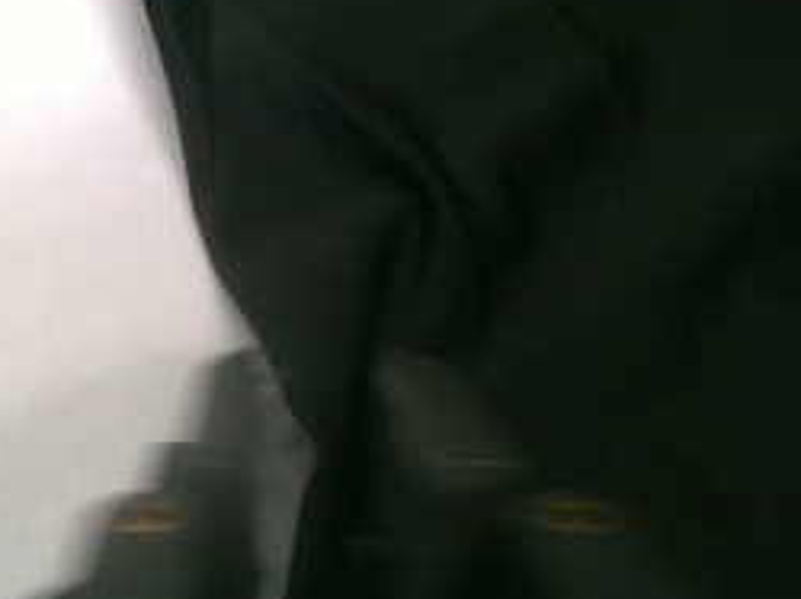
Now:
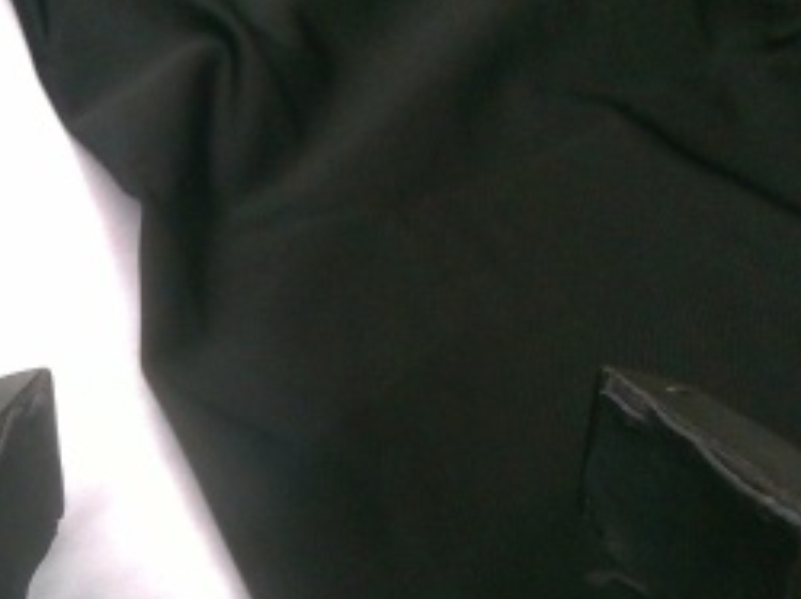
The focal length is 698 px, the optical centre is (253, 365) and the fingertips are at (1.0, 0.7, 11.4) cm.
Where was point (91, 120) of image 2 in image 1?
[250, 272]
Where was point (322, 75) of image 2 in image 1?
[521, 251]
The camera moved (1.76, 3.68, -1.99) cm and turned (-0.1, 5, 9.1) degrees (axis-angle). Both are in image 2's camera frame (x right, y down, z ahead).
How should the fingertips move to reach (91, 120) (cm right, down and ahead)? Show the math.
In image 1: (250, 272)
Lens distortion: small
With the camera's turn undone = (250, 272) rotated by (0.1, -5, -9.1) degrees = (174, 277)
Parallax in y = 277 − 120 = 157 px
Pixels from centre = 277 − 365 = -88 px
Depth = (focal length × move down − pixels from centre × move ahead) / parallax = (698 × 3.68 − (-88) × (-1.99)) / 157 = (2568.64 − 175.12) / 157 = 2393.52 / 157 = 15.2 cm
Right of the camera = (x − centre x) × depth / focal length = (91 − 253) × 15.2 / 698 = -3.5 cm
Down from the camera = (y − centre y) × depth / focal length = (120 − 365) × 15.2 / 698 = -5.3 cm
Offset = (right, down, depth) − fingertips = (-3.5, -5.3, 15.2) − (1.0, 0.7, 11.4) = (-4.5, -6.0, 3.8) cm
If I closed now, would that point be between the fingertips? no
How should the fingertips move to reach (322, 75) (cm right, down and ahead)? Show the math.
In image 1: (521, 251)
Lens distortion: small
With the camera's turn undone = (521, 251) rotated by (0.1, -5, -9.1) degrees = (433, 218)
Parallax in y = 218 − 75 = 143 px
Pixels from centre = 218 − 365 = -147 px
Depth = (focal length × move down − pixels from centre × move ahead) / parallax = (698 × 3.68 − (-147) × (-1.99)) / 143 = (2568.64 − 292.53) / 143 = 2276.11 / 143 = 15.9 cm
Right of the camera = (x − centre x) × depth / focal length = (322 − 253) × 15.9 / 698 = 1.6 cm
Down from the camera = (y − centre y) × depth / focal length = (75 − 365) × 15.9 / 698 = -6.6 cm
Offset = (right, down, depth) − fingertips = (1.6, -6.6, 15.9) − (1.0, 0.7, 11.4) = (0.6, -7.3, 4.5) cm
If I closed now, would that point be between the fingertips? no
